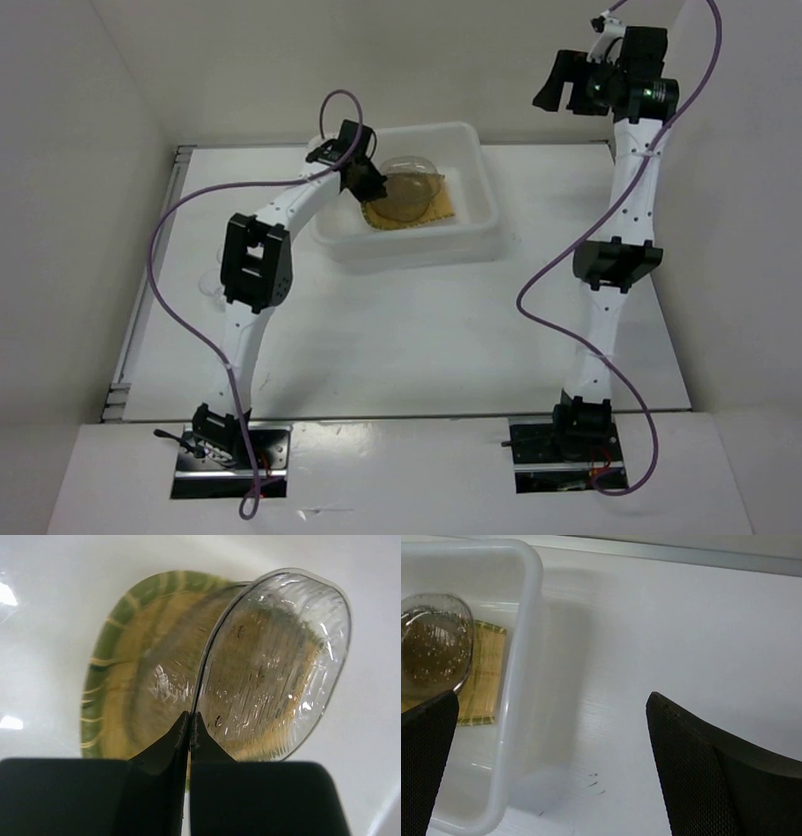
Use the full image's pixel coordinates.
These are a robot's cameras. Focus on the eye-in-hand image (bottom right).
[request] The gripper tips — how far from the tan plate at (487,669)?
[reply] 34.1 centimetres
